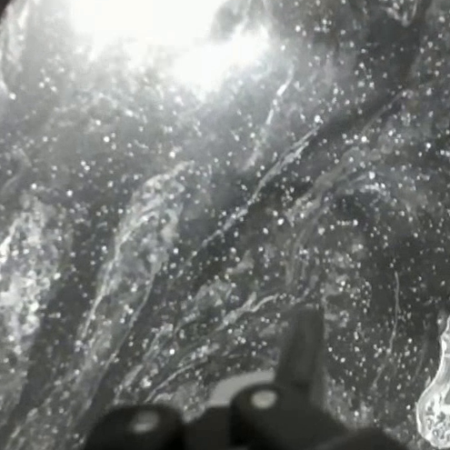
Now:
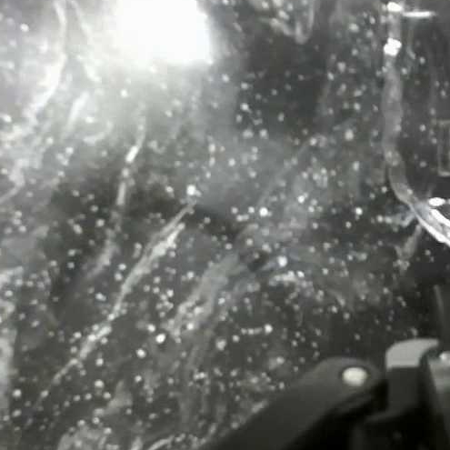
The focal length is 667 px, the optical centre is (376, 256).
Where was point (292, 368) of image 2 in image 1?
[367, 253]
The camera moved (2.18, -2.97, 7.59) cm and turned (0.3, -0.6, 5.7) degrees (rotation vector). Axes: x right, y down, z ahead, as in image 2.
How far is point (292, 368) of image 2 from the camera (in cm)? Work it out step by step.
In image 1: (367, 253)
Lens distortion: small
Corrected for the turn = (367, 253) rotated by (-0.3, 0.6, -5.7) degrees = (374, 257)
Shift in y = 257 − 368 = -111 px
Pixels from centre = 257 − 256 = 1 px
Depth = (focal length × move down − pixels from centre × move ahead) ÷ shift = (667 × (-2.97) − 1 × 7.59) ÷ (-111) = (-1980.99 − 7.59) ÷ (-111) = -1988.58 ÷ (-111) = 17.9 cm
